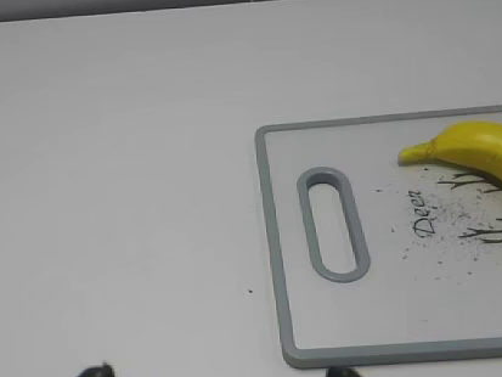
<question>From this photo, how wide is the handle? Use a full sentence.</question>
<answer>The real-world width of the handle is close to 4.2 cm.</answer>
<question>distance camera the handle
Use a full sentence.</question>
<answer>The picture puts the handle at a depth of 46.9 cm.</answer>
